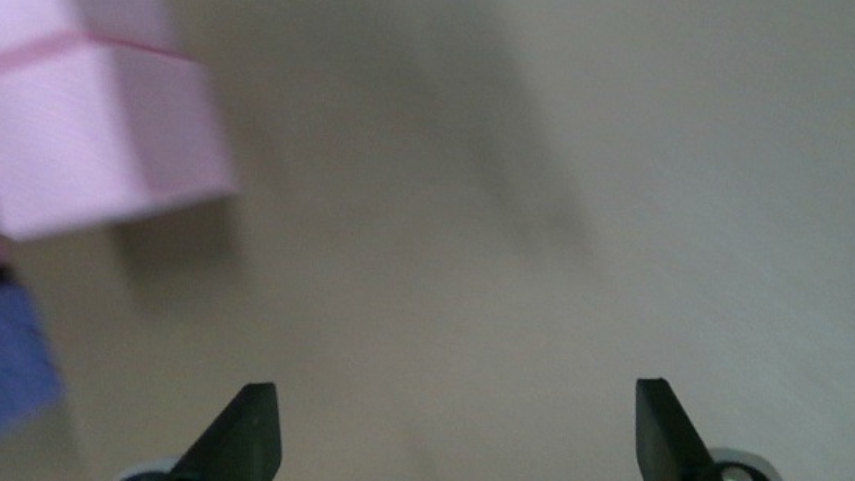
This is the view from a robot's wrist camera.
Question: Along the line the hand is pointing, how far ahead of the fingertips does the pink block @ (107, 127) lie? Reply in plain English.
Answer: Only counting the approach direction, the pink block @ (107, 127) is forward of the fingertip plane by 5.6 centimetres.

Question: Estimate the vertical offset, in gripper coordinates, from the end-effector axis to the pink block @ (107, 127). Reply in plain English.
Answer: The TCP, moving up or down in the tool frame to center on the pink block @ (107, 127), needs to go 6.8 centimetres up.

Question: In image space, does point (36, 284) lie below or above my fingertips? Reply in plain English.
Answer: Point (36, 284) appears above the fingertips in the photo.

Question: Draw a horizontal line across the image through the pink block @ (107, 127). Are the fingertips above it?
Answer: No.

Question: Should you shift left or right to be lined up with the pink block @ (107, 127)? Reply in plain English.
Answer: Compared with the jaws, the pink block @ (107, 127) is off to the left.

